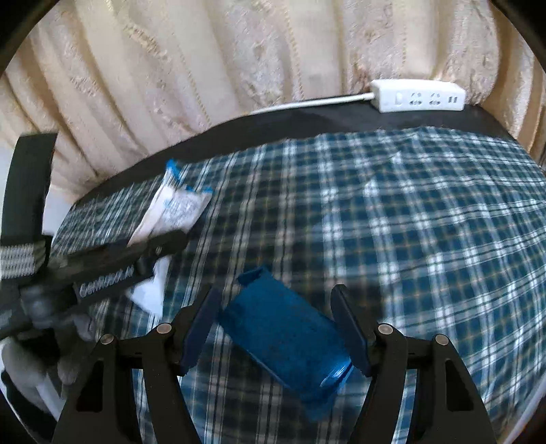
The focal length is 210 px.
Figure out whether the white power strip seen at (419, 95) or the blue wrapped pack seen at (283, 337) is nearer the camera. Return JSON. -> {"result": "blue wrapped pack"}
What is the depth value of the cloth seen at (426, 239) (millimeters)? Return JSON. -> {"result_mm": 126}
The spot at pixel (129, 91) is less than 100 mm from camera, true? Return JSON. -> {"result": false}
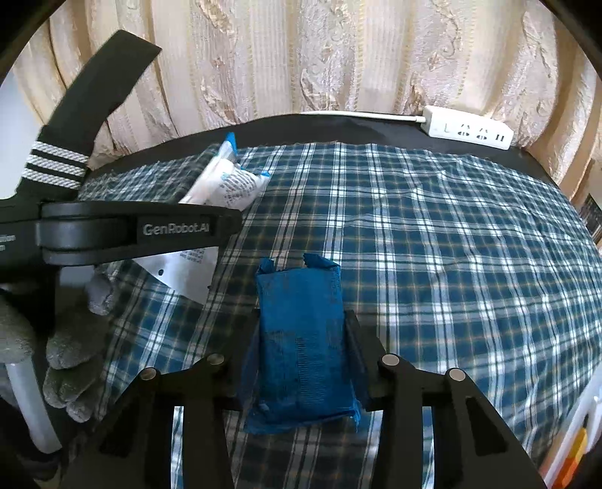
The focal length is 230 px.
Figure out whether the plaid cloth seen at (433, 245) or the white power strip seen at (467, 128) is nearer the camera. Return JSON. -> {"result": "plaid cloth"}
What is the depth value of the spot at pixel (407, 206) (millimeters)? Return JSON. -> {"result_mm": 183}
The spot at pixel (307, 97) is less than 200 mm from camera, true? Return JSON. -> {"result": false}
